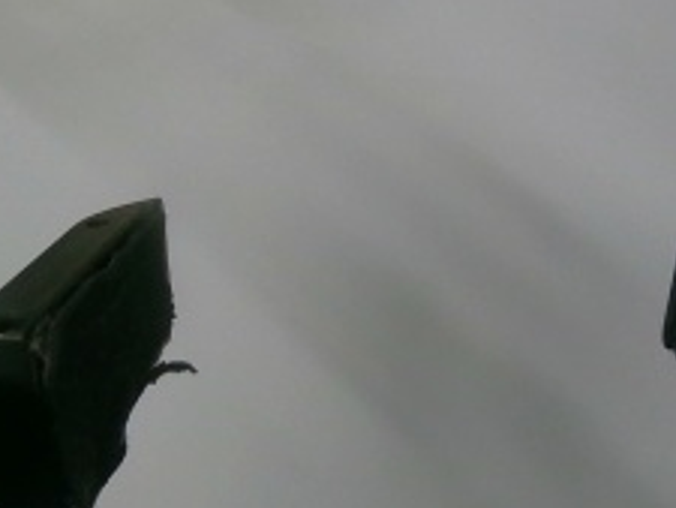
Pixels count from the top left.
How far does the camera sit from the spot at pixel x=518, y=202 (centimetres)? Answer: The depth is 26.1 centimetres.
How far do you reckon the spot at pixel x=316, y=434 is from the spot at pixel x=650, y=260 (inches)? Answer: About 5.6 inches.
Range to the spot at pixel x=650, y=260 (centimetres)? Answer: About 25.0 centimetres.
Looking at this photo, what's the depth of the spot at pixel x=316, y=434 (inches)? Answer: 9.4 inches or so.
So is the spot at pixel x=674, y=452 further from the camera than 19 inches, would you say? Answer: No.
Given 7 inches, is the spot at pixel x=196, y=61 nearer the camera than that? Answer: No.
